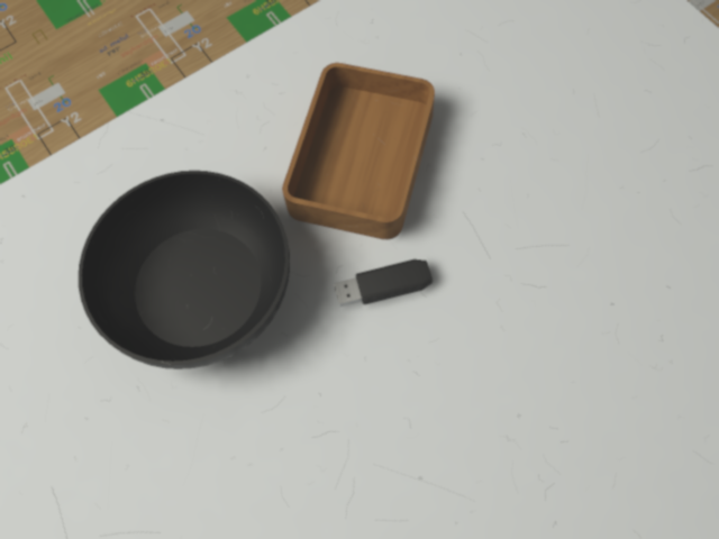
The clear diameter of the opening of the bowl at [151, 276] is 3.9 inches.
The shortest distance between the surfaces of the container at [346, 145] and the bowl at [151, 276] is 0.5 inches.
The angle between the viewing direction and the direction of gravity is 23 degrees.
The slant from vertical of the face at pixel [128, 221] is 25 degrees.
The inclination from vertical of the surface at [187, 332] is 90 degrees.
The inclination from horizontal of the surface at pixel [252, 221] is 52 degrees.
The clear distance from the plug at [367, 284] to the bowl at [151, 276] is 1.0 inches.
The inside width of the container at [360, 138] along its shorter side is 2.3 inches.
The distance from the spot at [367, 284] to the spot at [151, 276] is 4.5 inches.
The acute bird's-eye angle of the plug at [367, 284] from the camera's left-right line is 14 degrees.
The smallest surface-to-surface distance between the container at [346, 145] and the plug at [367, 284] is 0.7 inches.
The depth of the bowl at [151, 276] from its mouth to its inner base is 1.2 inches.
